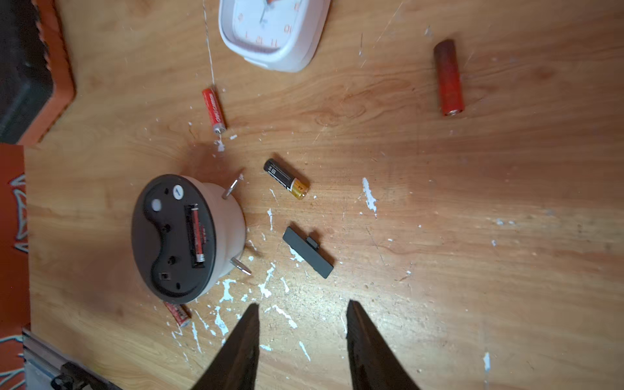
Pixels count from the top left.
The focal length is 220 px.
From where the camera stands, is pixel column 448, row 222 or pixel column 207, row 158 closer?
pixel column 448, row 222
what's the real distance pixel column 208, row 169 to pixel column 448, row 222
25.1 centimetres
Relative to the camera, is pixel column 316, row 372 farther off than pixel column 74, row 301?
nope
Tell me the distance from the camera to pixel column 498, row 239.
15.5 centimetres
Measure the straight-line distance from pixel column 533, row 27 to pixel column 498, row 239.
13.5 centimetres
Range to pixel column 208, row 169?
26.5 centimetres
